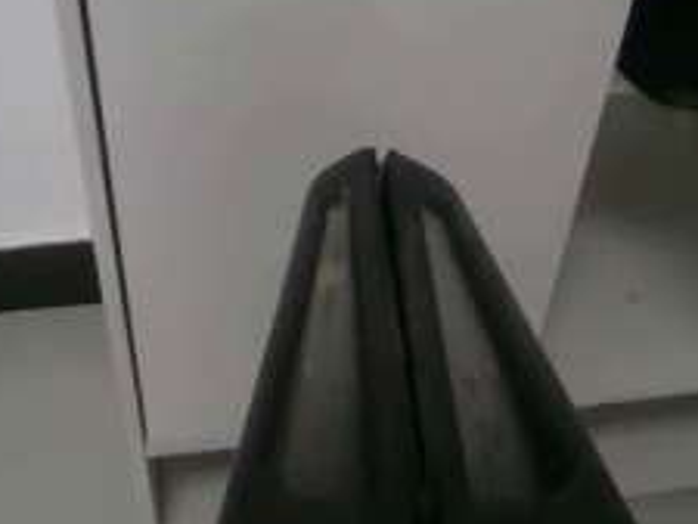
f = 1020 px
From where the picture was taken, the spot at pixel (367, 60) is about 412 millimeters away.
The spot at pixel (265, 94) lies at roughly 410 millimeters from the camera.
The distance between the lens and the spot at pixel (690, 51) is 554 millimeters.
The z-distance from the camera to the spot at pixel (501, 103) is 450 millimeters.
